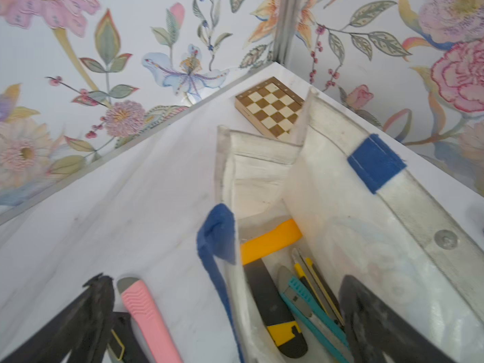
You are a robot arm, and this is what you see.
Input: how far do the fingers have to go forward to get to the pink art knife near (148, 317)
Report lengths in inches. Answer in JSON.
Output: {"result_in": 5.1}
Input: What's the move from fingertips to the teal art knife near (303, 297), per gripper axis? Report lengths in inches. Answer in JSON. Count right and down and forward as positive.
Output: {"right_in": 4.2, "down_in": 8.7, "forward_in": 5.7}
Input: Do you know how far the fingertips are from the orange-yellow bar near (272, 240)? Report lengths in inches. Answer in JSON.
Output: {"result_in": 10.9}
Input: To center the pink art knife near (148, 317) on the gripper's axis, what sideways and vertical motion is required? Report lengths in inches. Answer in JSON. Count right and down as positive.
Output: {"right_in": -4.4, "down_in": 9.4}
